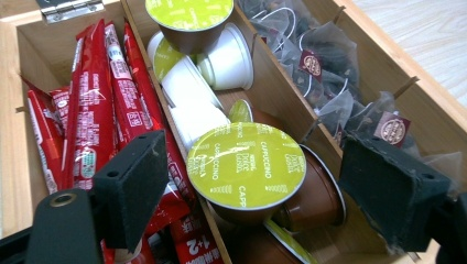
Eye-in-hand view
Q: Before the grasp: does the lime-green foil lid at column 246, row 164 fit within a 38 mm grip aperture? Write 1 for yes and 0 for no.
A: 0
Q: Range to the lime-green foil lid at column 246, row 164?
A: The lime-green foil lid at column 246, row 164 sits about 104 mm away.
